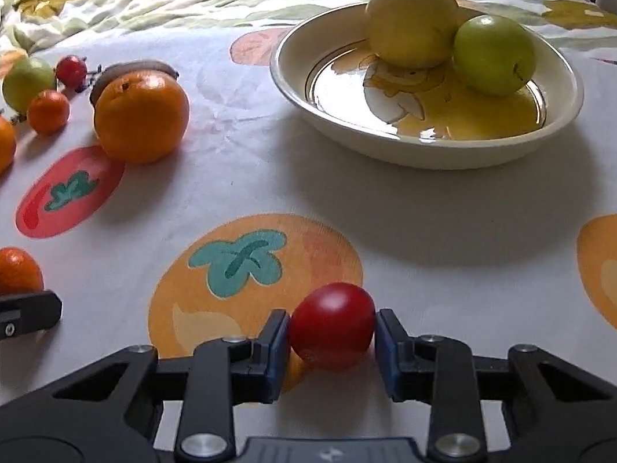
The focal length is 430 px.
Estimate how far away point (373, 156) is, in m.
0.22
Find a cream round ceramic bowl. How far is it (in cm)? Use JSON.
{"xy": [334, 30], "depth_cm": 31.0}
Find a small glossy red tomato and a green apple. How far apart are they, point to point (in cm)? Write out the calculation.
Small glossy red tomato: pixel (331, 328), depth ≈ 13.1 cm
Green apple: pixel (495, 53), depth ≈ 23.8 cm
Gap across the image ≈ 17.0 cm
Depth gap = 23.8 − 13.1 = 10.7 cm
Straight-line distance = √(gap across the image² + depth gap²) = √(17.0² + 10.7²) = 20.1 cm
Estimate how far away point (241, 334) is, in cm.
17.2
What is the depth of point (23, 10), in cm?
94.2
